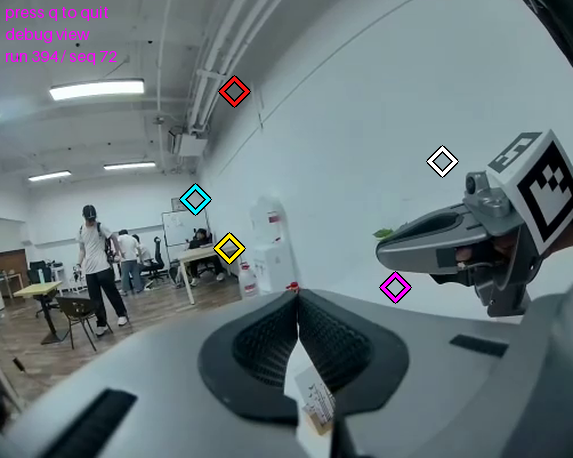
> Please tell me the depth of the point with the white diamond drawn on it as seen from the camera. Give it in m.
Around 0.58 meters
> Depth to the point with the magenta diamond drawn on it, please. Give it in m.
Around 0.88 meters
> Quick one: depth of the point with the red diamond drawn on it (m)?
Around 2.02 meters
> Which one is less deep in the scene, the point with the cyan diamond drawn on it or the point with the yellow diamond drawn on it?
The point with the yellow diamond drawn on it
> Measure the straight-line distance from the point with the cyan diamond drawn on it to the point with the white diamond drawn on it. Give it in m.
Around 5.18 meters
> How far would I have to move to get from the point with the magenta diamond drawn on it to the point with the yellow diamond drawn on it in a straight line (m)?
Around 2.33 meters
